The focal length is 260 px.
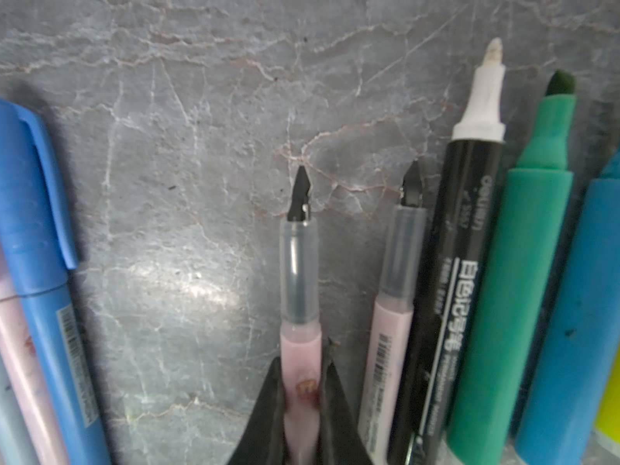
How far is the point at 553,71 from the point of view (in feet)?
0.269

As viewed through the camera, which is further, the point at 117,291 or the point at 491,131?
the point at 117,291

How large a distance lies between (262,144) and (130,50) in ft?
0.162

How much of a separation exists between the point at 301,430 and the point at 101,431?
81 millimetres

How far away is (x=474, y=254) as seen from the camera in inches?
3.04

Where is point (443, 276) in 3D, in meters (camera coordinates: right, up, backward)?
(0.039, -0.012, -0.080)

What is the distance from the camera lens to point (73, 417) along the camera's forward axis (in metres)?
0.093

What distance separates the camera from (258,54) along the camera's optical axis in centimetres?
8.0

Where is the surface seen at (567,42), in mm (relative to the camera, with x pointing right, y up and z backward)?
(78, 54, -80)

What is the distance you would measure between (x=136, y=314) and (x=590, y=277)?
0.149 m

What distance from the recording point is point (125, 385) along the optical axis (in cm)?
10.0

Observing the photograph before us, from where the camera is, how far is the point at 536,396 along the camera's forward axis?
94 millimetres

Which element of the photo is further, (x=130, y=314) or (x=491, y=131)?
(x=130, y=314)

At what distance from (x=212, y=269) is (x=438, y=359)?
0.256 feet

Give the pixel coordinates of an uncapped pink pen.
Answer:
[298, 282]

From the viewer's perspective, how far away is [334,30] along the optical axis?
79 mm

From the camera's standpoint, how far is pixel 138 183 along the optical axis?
0.284ft
